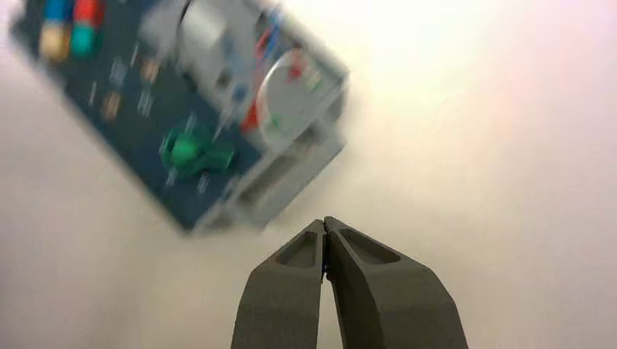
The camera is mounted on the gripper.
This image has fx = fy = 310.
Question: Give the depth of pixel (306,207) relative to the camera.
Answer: From the viewpoint of this photo, pixel (306,207) is 37 centimetres away.

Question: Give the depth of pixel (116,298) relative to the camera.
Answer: From the viewpoint of this photo, pixel (116,298) is 37 centimetres away.

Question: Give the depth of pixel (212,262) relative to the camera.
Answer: From the viewpoint of this photo, pixel (212,262) is 37 centimetres away.

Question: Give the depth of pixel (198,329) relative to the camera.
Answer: From the viewpoint of this photo, pixel (198,329) is 35 centimetres away.

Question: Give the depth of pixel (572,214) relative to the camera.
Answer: From the viewpoint of this photo, pixel (572,214) is 35 centimetres away.

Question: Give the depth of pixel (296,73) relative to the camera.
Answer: From the viewpoint of this photo, pixel (296,73) is 31 centimetres away.

